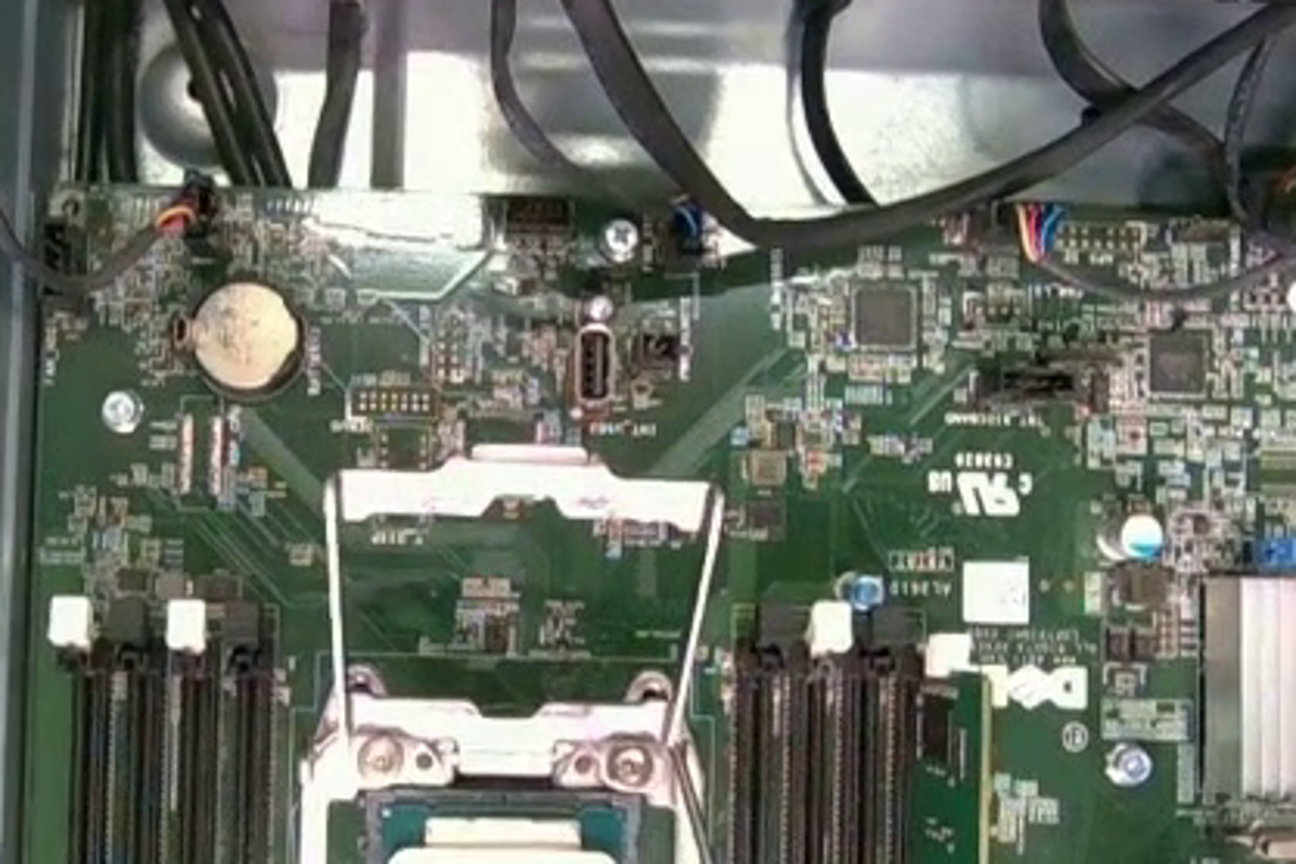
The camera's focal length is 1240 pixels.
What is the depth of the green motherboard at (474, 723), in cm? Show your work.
Actual size ≈ 22.7 cm
Edge pixels: (29, 721), (1216, 728)
Size in the image = √((1216 − 29)² + (728 − 721)²) = 1187 px
Depth = focal length × actual size / size in the image = 1240 × 22.7 / 1187 = 23.7 cm
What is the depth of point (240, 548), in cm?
23.5
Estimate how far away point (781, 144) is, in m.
0.253
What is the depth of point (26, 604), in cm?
23.3
